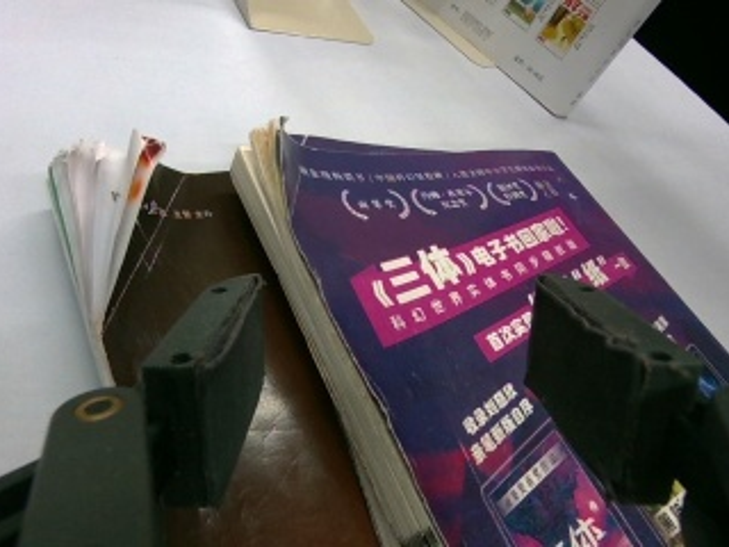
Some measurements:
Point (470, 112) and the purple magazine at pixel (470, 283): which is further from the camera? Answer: Given point (470, 112) and the purple magazine at pixel (470, 283), the farther one from the lens is point (470, 112).
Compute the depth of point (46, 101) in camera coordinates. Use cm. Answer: In this image, the depth of point (46, 101) is roughly 18.1 centimeters.
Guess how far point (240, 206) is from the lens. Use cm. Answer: The distance from the camera to point (240, 206) comes out to 17.7 centimeters.
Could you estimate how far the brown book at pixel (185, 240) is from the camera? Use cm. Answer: Seen from the camera, the brown book at pixel (185, 240) lies at a depth of 15.7 centimeters.
